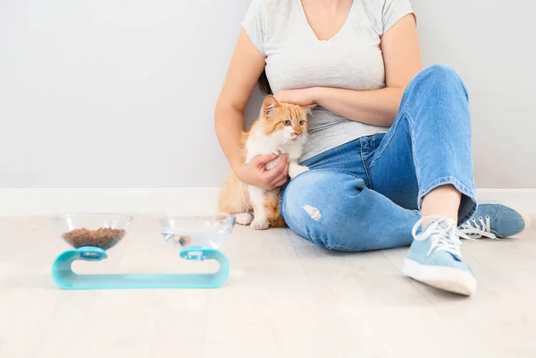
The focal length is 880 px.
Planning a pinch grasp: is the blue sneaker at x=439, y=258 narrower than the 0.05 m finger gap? no
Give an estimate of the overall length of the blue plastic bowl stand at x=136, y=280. around 0.32 m
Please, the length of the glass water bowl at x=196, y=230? around 0.13 m
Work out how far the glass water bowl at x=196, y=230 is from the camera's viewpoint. around 1.57 m
